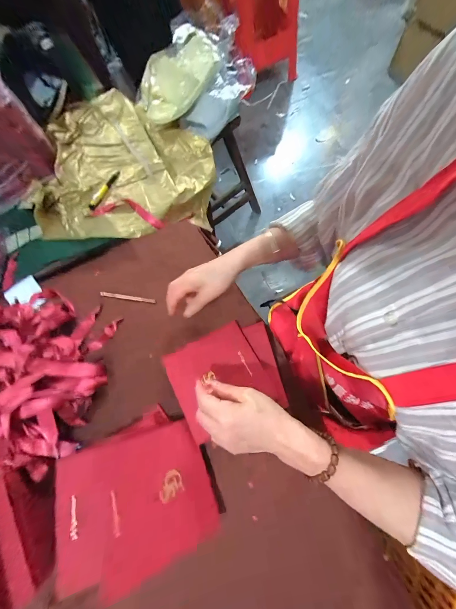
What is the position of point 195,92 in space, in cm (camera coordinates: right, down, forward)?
(-8.8, -56.5, 61.1)

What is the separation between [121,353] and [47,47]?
4.296ft

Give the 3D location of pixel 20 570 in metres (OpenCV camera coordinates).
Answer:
(-0.252, 0.323, 0.279)

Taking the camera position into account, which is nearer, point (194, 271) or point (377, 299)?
point (377, 299)

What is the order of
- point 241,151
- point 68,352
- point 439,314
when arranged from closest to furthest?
point 439,314 → point 68,352 → point 241,151

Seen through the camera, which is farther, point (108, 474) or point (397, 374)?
point (108, 474)

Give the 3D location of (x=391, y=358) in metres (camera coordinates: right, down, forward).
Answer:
(0.141, 0.047, 0.198)

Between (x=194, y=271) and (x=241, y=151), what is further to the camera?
(x=241, y=151)

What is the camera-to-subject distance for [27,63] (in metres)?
0.767

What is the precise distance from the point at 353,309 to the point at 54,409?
45.9 centimetres

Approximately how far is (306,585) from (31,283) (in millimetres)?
693

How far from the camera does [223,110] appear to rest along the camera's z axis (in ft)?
2.255

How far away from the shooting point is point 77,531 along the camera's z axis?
28.7 cm

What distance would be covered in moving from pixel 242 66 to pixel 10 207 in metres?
0.750

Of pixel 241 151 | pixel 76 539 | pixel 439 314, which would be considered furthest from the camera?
pixel 241 151

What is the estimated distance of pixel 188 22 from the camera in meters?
0.635

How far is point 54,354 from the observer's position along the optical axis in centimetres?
40.8

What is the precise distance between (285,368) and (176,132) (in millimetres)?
694

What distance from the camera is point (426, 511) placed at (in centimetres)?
21.5

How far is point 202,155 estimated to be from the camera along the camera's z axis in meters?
0.633

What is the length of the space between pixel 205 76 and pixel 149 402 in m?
0.800

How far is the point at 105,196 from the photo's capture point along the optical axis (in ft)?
1.837

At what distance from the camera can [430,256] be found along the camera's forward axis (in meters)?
0.171
